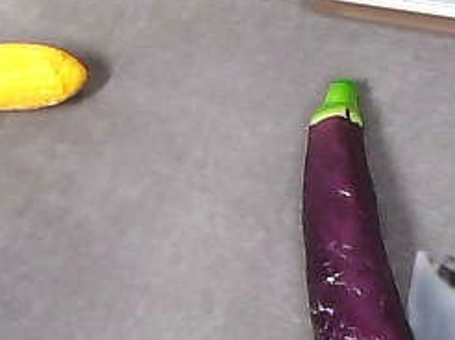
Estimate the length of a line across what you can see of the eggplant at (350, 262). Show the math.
Actual size ≈ 3.5 cm
Edge pixels: (307, 273), (386, 254)
Apparent size = √((386 − 307)² + (273 − 254)²) = 81 px
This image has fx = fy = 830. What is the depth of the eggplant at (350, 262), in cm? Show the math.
Depth = focal length × actual size / apparent size = 830 × 3.5 / 81 = 35.9 cm
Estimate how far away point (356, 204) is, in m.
0.372
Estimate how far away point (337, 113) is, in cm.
40.8
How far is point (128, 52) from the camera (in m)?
0.505
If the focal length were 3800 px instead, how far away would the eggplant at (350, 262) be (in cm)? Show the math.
Depth = focal length × actual size / apparent size = 3800 × 3.5 / 81 = 164.2 cm
